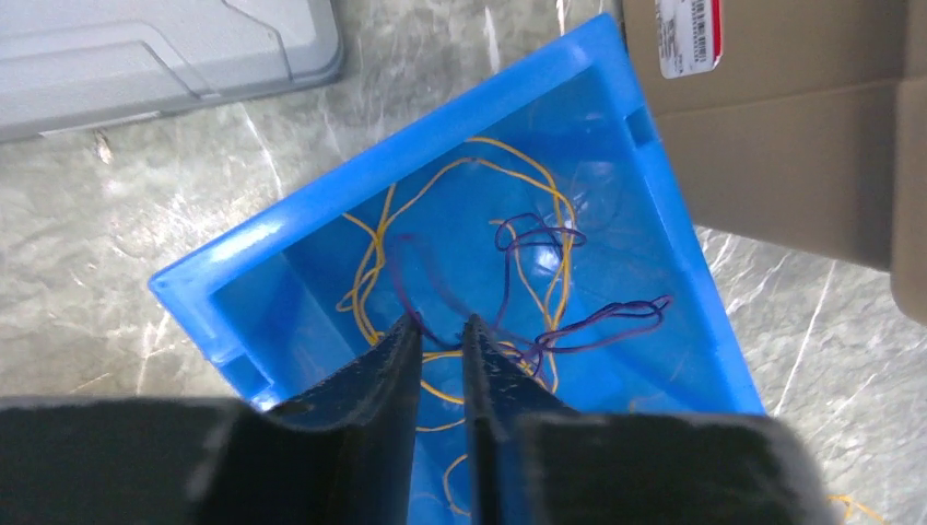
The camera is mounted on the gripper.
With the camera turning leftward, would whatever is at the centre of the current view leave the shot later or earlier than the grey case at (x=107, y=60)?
earlier
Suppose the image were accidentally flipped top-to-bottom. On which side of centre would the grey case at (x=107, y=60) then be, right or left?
left
